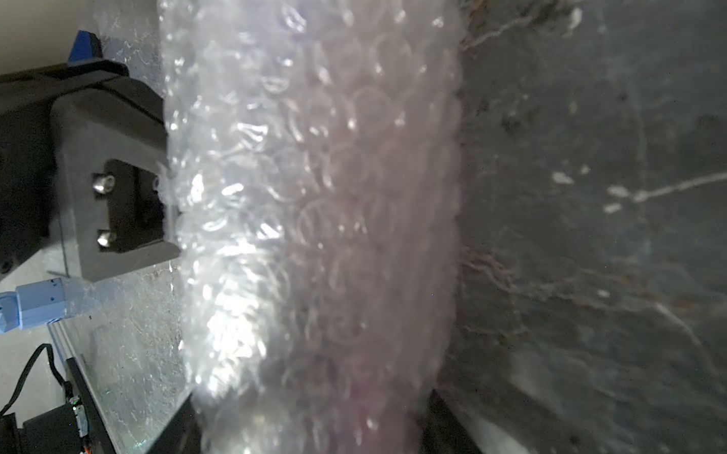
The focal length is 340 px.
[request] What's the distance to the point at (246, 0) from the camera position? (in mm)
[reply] roughly 52 mm
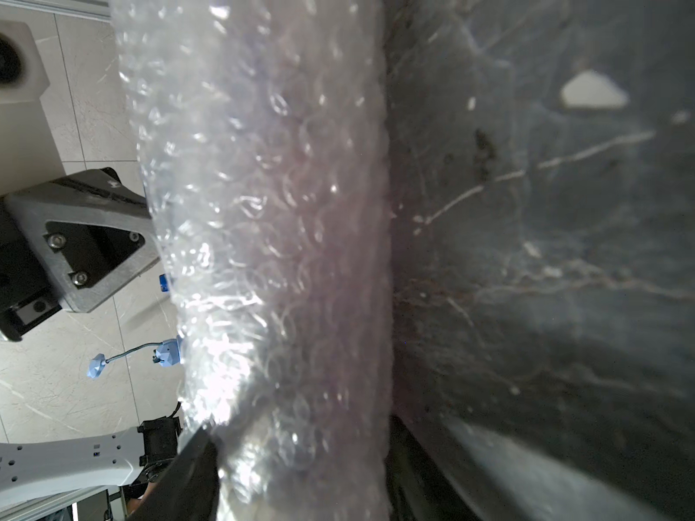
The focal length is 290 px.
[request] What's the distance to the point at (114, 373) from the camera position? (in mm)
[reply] roughly 677 mm
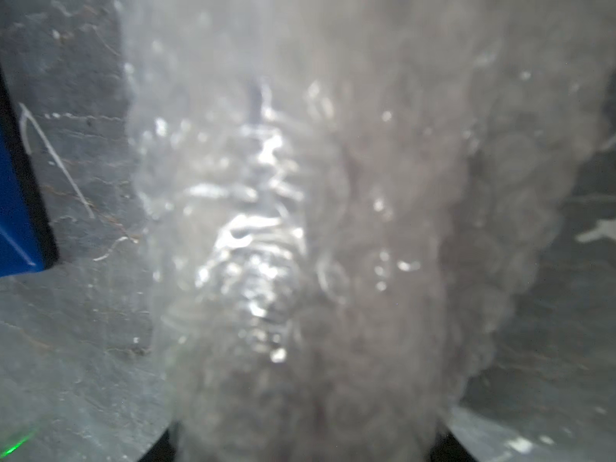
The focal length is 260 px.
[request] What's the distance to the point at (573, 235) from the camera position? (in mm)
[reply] roughly 72 mm
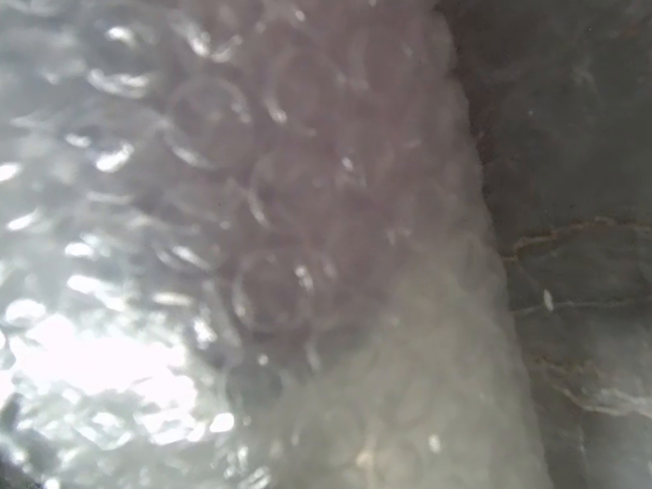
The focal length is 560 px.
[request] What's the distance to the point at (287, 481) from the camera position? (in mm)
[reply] roughly 98 mm
